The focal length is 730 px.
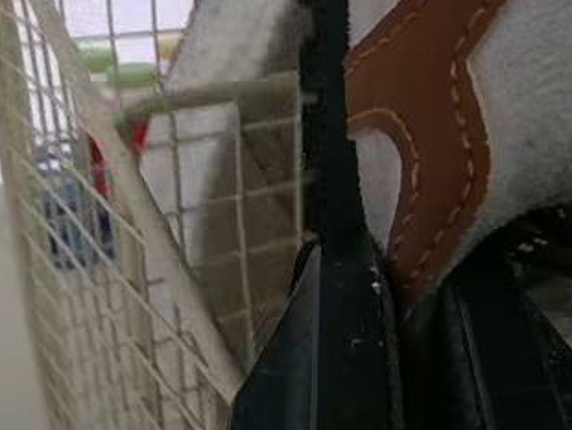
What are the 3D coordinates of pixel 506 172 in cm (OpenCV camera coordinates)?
(2.1, -0.4, 6.9)

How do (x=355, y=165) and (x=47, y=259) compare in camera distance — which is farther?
(x=47, y=259)

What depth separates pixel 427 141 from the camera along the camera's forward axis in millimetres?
73

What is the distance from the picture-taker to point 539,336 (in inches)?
2.60

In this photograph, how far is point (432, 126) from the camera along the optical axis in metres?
0.073

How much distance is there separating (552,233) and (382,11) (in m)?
0.031

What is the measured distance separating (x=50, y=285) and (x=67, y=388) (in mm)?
37

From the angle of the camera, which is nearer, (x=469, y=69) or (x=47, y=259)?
(x=469, y=69)

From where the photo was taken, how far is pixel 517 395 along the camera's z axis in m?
0.063

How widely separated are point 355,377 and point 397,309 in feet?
0.041

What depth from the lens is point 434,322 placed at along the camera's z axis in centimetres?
7.2

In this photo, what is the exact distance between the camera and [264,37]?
0.161m

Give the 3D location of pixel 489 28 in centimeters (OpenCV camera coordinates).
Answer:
(2.0, -1.9, 7.1)

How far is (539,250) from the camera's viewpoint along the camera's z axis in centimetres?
7.7

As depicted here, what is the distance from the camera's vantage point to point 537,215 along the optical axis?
76 mm

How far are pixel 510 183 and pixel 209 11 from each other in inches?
5.13

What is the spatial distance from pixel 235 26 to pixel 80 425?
123mm

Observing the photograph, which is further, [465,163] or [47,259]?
[47,259]

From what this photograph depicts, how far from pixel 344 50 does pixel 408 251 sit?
0.029 meters

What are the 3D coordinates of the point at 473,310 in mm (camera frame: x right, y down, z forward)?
(18, 9, 67)

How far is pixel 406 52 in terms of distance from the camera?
77mm
